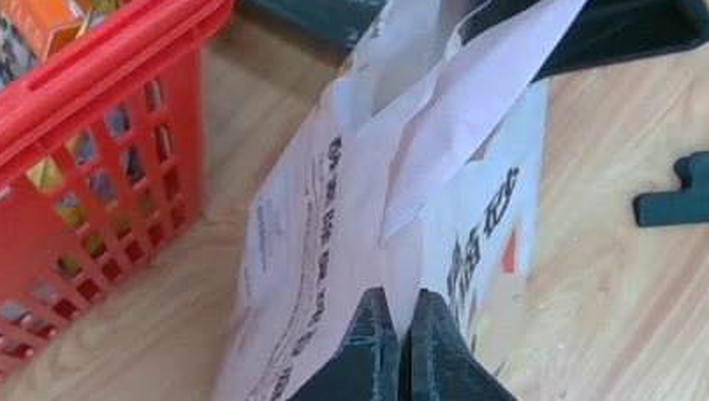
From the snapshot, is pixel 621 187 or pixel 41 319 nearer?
pixel 41 319

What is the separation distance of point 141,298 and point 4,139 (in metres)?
0.241

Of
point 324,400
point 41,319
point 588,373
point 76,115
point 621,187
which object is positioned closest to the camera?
point 324,400

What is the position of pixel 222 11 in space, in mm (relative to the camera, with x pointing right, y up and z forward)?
(-40, 58, 238)

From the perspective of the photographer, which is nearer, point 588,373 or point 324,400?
point 324,400

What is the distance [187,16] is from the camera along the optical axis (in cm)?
22.5

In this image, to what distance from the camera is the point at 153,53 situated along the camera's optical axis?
22.5 centimetres

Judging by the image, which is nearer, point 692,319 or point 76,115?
point 76,115

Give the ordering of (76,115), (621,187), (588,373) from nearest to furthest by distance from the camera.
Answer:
(76,115)
(588,373)
(621,187)

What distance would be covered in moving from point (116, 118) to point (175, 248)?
0.182 meters

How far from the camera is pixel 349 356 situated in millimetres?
105

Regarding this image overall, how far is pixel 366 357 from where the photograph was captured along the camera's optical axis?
0.341 ft

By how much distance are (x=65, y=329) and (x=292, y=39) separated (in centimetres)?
22.2

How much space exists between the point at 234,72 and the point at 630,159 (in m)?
0.257

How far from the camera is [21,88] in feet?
0.685

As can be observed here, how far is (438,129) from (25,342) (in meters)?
0.304

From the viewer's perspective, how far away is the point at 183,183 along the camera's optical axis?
37.7 cm

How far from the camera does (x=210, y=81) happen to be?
0.484 metres

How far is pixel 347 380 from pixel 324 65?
40.9 centimetres

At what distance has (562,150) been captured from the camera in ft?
1.559

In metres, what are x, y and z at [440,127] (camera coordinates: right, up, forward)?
(0.017, 0.014, 0.150)

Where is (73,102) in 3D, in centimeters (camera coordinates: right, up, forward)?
(-7.7, 2.7, 21.6)

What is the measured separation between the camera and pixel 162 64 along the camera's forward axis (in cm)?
23.4
